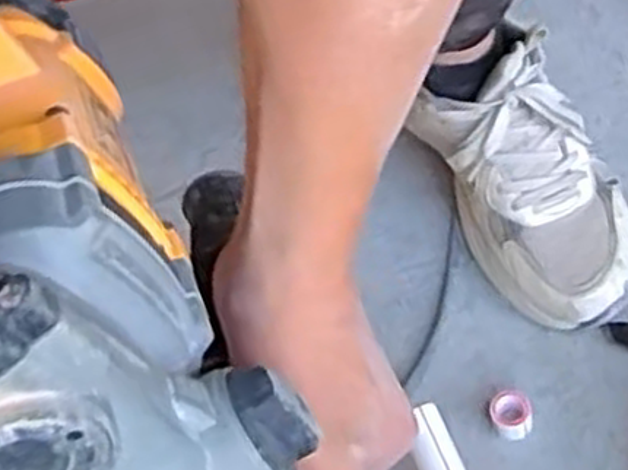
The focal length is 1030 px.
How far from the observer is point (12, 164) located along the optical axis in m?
0.333

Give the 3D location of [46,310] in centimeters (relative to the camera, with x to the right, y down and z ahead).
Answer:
(-6.5, 1.8, 26.8)

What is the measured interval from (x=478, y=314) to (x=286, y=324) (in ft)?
1.106

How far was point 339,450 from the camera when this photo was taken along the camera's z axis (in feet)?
1.280

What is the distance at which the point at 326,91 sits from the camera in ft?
1.129

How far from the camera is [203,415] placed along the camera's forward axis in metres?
0.336

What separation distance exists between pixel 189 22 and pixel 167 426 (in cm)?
72.5

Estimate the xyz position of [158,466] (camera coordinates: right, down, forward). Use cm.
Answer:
(-4.5, 6.8, 31.9)

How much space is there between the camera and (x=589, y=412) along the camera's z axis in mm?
652

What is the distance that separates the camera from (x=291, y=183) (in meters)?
0.371

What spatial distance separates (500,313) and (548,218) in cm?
7.7

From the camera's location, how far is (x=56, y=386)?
276mm

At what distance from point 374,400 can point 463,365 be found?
285 millimetres

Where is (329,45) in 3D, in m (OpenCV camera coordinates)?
(0.005, -0.061, 0.333)

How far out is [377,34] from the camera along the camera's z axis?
330 millimetres

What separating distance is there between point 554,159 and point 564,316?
0.351 ft

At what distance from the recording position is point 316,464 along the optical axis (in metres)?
0.387

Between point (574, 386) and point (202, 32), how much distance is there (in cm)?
52.0
